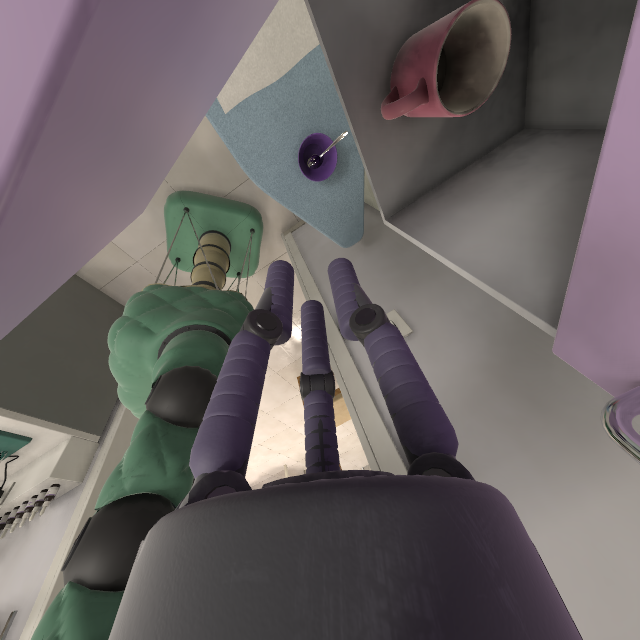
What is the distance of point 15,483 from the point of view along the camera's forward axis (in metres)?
1.048

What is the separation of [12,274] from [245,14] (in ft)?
0.684

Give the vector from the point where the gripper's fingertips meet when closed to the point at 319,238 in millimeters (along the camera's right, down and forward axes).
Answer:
(1, -443, 1237)

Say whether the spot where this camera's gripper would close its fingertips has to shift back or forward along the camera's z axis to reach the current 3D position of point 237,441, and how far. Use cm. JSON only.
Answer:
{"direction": "back", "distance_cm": 7.1}

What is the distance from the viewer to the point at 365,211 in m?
1.299

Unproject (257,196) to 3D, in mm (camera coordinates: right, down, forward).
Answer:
(-385, -760, 1504)

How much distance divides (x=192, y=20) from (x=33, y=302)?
16.1 cm

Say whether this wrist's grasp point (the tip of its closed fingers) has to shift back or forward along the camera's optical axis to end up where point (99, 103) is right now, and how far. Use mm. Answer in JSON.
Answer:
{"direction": "back", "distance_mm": 55}

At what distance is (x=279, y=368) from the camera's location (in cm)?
248.6

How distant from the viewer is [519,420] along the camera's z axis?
0.465 metres

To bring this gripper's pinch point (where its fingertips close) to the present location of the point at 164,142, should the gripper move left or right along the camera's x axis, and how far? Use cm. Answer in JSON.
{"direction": "left", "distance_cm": 11.2}

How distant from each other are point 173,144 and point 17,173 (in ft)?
0.664

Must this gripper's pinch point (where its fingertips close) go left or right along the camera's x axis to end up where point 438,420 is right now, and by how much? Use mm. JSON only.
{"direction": "right", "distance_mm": 33}

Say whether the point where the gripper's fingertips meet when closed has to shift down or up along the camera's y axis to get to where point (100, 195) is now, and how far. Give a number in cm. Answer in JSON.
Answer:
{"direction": "up", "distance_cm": 5.2}

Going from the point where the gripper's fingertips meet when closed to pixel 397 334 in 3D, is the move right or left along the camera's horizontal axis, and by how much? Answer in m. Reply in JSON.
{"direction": "right", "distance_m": 0.030}

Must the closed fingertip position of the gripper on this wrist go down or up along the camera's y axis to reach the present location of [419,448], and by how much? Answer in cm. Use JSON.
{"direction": "down", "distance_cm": 4.3}

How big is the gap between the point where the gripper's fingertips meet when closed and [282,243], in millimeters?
1695

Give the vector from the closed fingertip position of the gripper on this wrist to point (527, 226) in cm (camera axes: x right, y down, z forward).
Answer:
(22.5, -8.7, 13.1)

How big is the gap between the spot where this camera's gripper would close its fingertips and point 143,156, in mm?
143

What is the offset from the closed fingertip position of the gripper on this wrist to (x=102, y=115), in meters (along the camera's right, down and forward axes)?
(-0.067, -0.054, -0.049)
